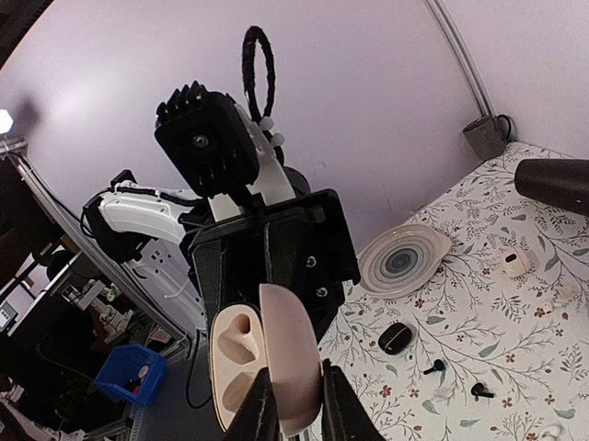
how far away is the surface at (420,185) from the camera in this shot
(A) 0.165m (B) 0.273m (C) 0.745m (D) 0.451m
C
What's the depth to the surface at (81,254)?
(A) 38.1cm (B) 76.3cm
B
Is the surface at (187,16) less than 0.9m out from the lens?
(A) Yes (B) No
A
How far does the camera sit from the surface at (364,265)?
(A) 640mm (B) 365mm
A
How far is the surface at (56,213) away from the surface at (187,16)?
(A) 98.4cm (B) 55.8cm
B
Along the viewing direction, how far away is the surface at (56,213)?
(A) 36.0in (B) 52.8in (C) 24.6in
C
